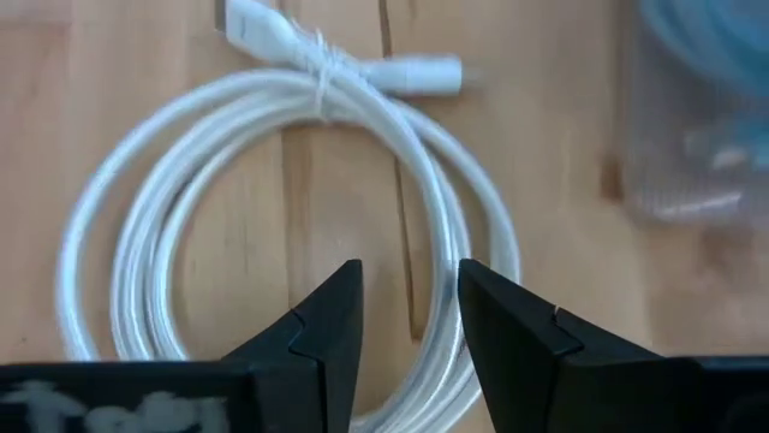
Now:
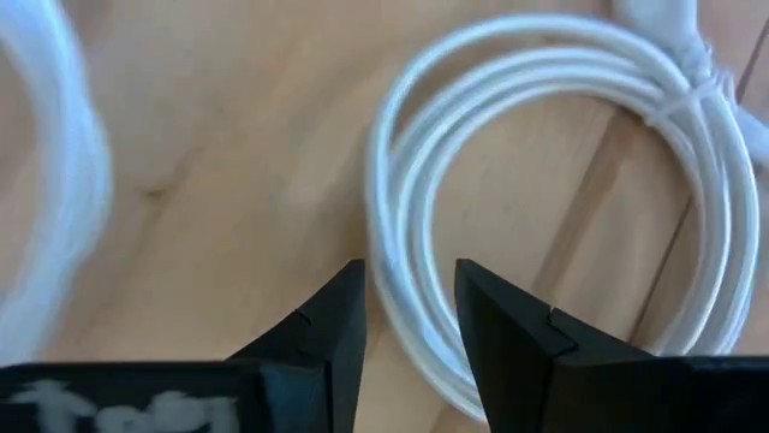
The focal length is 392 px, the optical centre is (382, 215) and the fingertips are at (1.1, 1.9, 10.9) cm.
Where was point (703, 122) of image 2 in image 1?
[342, 95]
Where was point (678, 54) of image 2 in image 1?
[294, 62]
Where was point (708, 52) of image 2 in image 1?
[318, 42]
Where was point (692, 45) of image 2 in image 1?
[297, 49]
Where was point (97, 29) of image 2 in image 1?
out of view
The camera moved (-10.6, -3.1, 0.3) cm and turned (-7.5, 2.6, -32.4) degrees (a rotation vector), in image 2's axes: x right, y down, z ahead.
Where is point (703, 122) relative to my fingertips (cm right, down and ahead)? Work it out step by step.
Same point in image 1: (342, 95)
Lens distortion: small
With the camera's turn undone = (342, 95) rotated by (7.5, -2.6, 32.4) degrees = (412, 31)
Parallax in x = 412 - 703 = -291 px
Pixels from centre = 412 - 382 = 30 px
Depth = (focal length * move right - pixels from centre * move ahead) / parallax = (392 * (-10.6) - 30 * 0.3) / (-291) = (-4155.2 - 9) / (-291) = -4164.2 / (-291) = 14.3 cm
Right of the camera ≈ 11.9 cm
Down from the camera ≈ -3.5 cm
From the fingertips = (right, down, depth) - fingertips = (11.9, -3.5, 14.3) - (1.1, 1.9, 10.9) = (10.8, -5.4, 3.4) cm
Is that point where the fingertips would close? no
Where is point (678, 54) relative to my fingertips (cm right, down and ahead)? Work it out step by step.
Same point in image 1: (294, 62)
Lens distortion: small
With the camera's turn undone = (294, 62) rotated by (7.5, -2.6, 32.4) degrees = (388, -30)
Parallax in x = 388 - 678 = -290 px
Pixels from centre = 388 - 382 = 6 px
Depth = (focal length * move right - pixels from centre * move ahead) / parallax = (392 * (-10.6) - 6 * 0.3) / (-290) = (-4155.2 - 1.8) / (-290) = -4157 / (-290) = 14.3 cm
Right of the camera ≈ 11.0 cm
Down from the camera ≈ -6.0 cm
From the fingertips = (right, down, depth) - fingertips = (11.0, -6.0, 14.3) - (1.1, 1.9, 10.9) = (9.9, -7.9, 3.4) cm
Is that point where the fingertips would close? no
